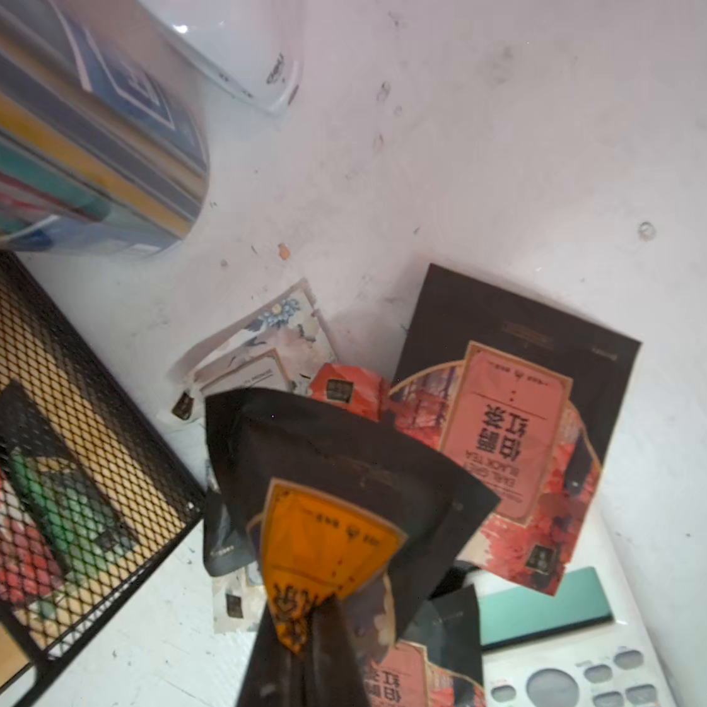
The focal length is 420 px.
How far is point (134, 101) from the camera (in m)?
0.127
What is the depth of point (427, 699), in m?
0.169
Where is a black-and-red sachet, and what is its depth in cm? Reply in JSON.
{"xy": [506, 432], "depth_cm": 13.9}
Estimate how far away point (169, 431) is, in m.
0.195
